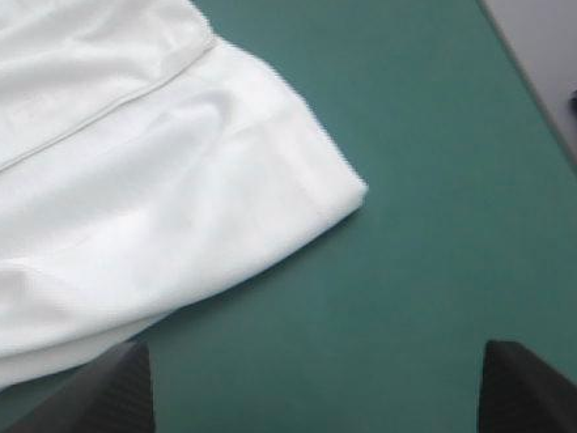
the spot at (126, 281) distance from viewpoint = 25.3cm
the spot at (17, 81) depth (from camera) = 29.8cm
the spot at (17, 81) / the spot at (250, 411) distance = 18.0cm
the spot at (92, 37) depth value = 31.2cm
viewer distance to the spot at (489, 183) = 29.9cm
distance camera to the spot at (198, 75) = 30.5cm
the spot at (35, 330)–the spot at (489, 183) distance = 20.3cm
